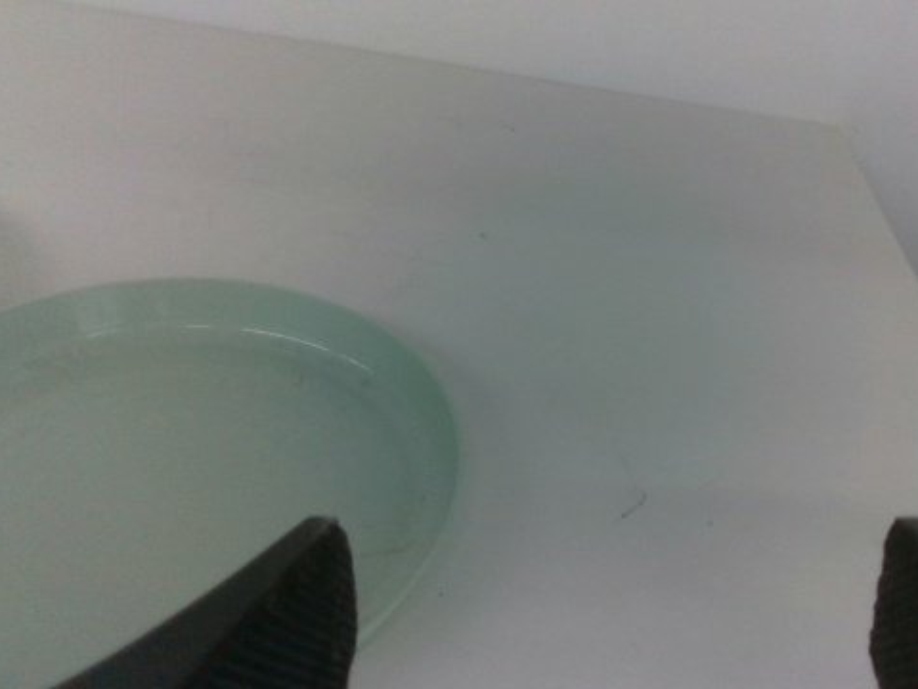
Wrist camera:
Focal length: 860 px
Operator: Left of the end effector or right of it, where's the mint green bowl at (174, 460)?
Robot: left
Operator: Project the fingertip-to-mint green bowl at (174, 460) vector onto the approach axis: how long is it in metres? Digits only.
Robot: 0.154
